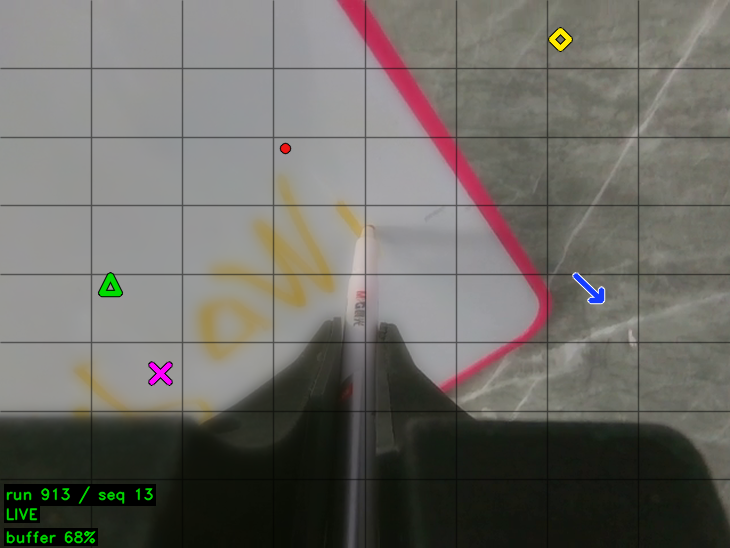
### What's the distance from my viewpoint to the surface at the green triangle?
18.7 cm

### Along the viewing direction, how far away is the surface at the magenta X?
22.2 cm

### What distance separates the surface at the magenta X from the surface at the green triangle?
5.3 cm

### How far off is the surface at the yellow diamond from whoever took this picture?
27.4 cm

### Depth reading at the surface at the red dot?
15.9 cm

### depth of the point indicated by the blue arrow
25.7 cm

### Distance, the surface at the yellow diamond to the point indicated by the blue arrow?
14.8 cm

